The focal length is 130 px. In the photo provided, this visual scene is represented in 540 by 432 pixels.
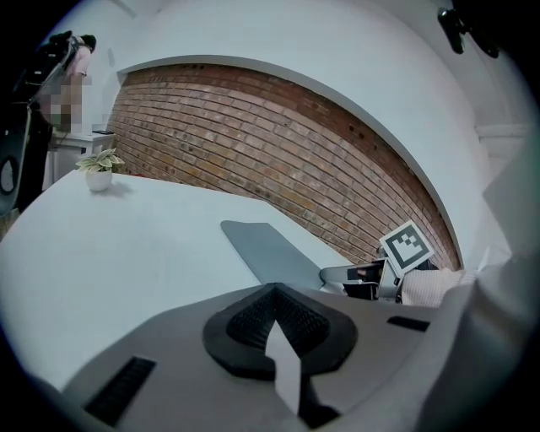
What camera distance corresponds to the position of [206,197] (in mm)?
374

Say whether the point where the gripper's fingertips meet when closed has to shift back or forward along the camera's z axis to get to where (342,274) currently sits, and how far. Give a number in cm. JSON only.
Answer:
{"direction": "forward", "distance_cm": 8.9}

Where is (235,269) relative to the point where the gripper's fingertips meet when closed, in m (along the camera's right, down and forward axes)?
(-0.062, 0.027, 0.073)

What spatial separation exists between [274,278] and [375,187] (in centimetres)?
84.6

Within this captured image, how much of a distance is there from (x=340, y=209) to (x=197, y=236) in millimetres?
750

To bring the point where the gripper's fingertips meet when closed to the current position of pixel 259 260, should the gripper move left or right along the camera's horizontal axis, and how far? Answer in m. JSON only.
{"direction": "left", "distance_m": 0.030}

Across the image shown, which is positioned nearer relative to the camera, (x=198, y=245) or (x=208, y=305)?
(x=208, y=305)

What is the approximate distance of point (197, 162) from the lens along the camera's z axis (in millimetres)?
684

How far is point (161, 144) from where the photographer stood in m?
0.655

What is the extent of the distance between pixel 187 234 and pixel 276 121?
0.710 metres

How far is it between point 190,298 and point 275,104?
862 mm

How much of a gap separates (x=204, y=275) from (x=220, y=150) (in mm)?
721

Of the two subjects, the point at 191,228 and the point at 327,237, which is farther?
the point at 327,237

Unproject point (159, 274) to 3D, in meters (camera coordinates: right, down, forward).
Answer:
(-0.130, 0.067, 0.113)

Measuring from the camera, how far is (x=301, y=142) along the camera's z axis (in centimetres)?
62.6

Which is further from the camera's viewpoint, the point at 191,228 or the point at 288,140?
the point at 288,140

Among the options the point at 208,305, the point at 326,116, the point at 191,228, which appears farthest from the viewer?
the point at 326,116

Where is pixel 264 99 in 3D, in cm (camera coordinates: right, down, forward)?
(-3.8, -66.8, 56.6)

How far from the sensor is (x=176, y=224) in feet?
0.667

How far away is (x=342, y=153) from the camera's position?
623mm

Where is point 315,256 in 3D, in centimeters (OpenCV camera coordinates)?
(13.0, 11.6, 35.2)

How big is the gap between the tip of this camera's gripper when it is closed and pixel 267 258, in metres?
0.135

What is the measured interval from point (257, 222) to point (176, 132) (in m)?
0.852

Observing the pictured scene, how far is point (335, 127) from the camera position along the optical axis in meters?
0.586

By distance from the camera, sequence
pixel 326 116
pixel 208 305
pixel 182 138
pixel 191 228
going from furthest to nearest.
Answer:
pixel 182 138
pixel 326 116
pixel 191 228
pixel 208 305

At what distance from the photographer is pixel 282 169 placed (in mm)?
672

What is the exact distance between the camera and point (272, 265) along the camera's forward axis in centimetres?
22.8
